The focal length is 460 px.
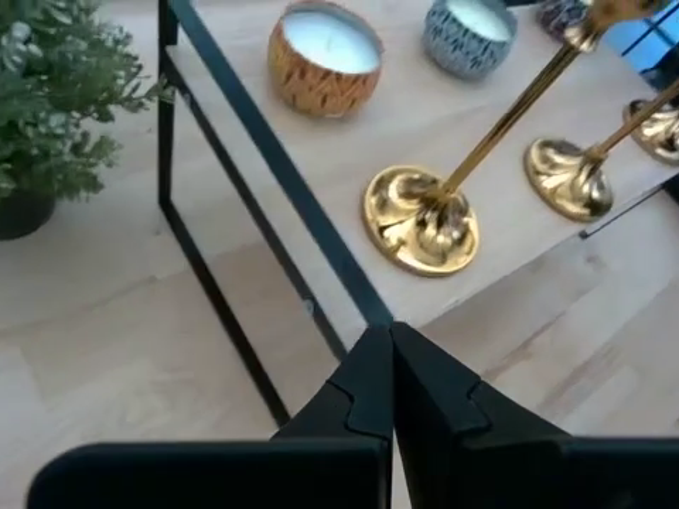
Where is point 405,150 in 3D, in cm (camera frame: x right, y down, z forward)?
(3.9, -6.1, 27.2)

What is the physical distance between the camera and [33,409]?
0.912 ft

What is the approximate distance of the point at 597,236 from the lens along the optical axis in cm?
52.5

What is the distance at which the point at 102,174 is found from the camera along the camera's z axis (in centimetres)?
36.4

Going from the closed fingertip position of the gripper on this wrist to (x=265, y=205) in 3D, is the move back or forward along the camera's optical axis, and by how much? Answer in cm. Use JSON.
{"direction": "forward", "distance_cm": 11.3}

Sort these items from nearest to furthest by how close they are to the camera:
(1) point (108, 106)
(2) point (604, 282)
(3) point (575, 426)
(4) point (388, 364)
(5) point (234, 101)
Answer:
1. (4) point (388, 364)
2. (5) point (234, 101)
3. (1) point (108, 106)
4. (3) point (575, 426)
5. (2) point (604, 282)

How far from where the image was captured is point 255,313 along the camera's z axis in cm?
35.2

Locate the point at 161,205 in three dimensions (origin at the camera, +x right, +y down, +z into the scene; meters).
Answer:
(-0.142, -0.039, 0.366)

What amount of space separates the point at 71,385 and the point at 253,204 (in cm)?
18.1

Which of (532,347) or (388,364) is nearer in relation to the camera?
(388,364)

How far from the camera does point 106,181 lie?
363 mm

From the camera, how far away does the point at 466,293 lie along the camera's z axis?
237mm

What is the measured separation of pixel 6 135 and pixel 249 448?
0.228m

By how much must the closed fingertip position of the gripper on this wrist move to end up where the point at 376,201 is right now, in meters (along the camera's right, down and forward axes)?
(0.009, -0.048, 0.132)

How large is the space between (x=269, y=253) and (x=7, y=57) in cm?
22.8

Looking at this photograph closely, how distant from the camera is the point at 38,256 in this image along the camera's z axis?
0.320 meters

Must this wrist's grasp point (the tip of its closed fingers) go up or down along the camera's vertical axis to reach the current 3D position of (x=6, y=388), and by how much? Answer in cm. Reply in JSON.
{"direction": "down", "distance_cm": 6.2}

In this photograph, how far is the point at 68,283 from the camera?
1.045ft

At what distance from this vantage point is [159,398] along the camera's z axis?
303mm

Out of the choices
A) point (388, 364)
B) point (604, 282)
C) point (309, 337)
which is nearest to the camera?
point (388, 364)

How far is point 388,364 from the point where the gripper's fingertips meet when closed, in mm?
27

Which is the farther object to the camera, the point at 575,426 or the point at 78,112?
the point at 575,426

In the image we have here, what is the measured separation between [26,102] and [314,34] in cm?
13.7

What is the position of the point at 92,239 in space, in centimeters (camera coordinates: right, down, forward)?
(-18.3, -1.1, 33.8)

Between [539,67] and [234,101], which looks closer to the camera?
[234,101]

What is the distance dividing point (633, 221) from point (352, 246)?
1.606ft

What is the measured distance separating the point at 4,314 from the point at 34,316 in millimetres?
17
